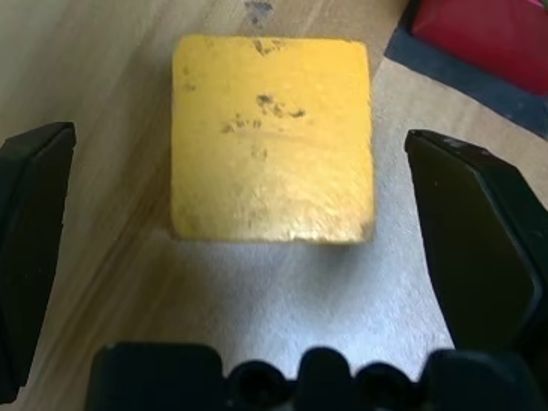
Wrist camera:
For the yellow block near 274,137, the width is 3.8 cm.
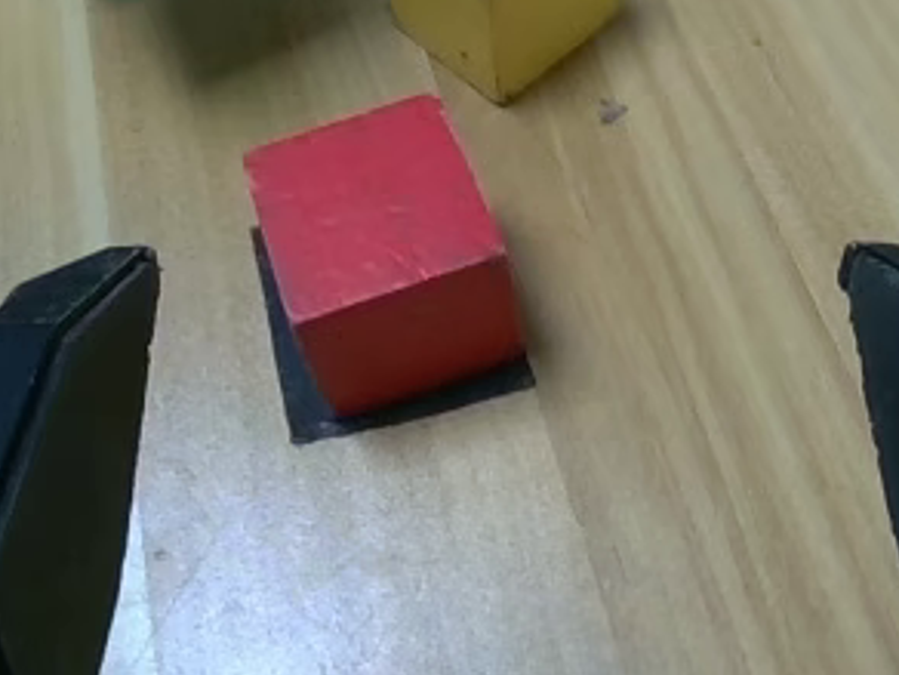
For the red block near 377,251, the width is 4.0 cm.
